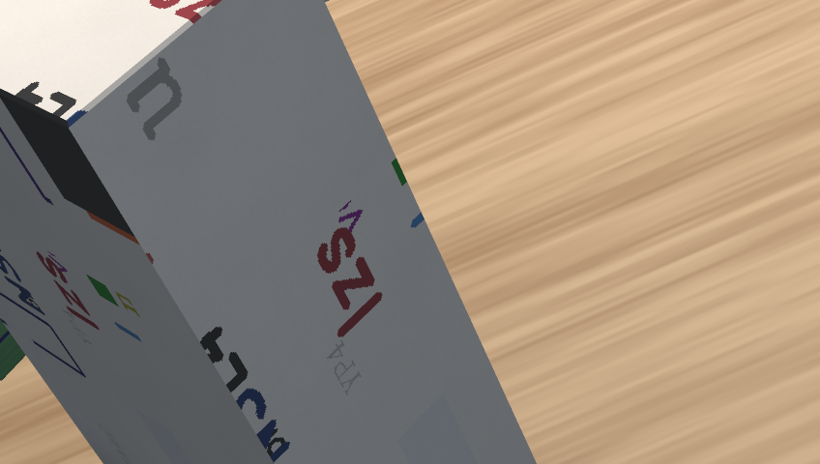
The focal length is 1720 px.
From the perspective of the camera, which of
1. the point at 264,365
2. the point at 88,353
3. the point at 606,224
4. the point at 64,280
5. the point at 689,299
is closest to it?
the point at 264,365

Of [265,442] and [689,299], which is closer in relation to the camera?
[265,442]

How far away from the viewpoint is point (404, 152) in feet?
2.014

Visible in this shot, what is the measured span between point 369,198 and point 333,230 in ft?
0.037

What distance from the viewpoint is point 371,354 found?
0.389m

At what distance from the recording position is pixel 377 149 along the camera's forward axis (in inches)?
14.62

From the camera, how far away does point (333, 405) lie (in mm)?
386

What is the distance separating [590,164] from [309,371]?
0.219 metres

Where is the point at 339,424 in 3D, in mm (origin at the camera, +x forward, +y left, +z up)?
(389, 16, -44)

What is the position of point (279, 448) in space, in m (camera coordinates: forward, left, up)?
(0.379, 0.029, -0.047)

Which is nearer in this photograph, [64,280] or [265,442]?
[265,442]

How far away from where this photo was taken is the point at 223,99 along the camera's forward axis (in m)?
0.339

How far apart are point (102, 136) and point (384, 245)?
81 millimetres

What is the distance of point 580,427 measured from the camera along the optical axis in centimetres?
49.2

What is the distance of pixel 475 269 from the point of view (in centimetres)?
55.6

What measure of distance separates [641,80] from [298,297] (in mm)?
260

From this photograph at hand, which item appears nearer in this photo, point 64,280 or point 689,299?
point 64,280

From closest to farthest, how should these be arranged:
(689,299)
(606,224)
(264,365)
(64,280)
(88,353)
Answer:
(264,365)
(64,280)
(88,353)
(689,299)
(606,224)

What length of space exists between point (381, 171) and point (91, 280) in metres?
0.070

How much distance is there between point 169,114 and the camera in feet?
1.087

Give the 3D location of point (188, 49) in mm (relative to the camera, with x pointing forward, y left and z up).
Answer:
(330, 42, 35)

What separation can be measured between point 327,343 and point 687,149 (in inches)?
8.67

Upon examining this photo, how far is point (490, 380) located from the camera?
1.379 feet
